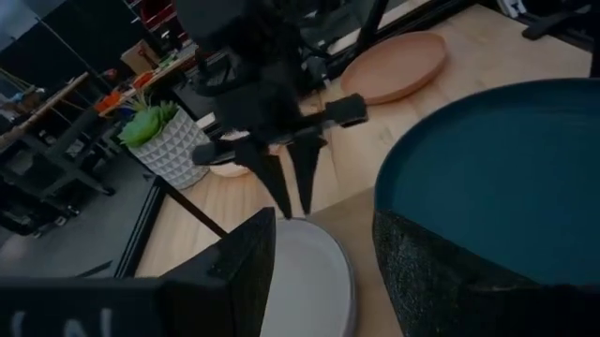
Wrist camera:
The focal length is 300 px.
The dark teal plate at column 488, row 177 lies to the gripper's right.
The forward distance from the fingertips along the gripper's pointing direction to the dark teal plate at column 488, row 177 is 12.3 cm.
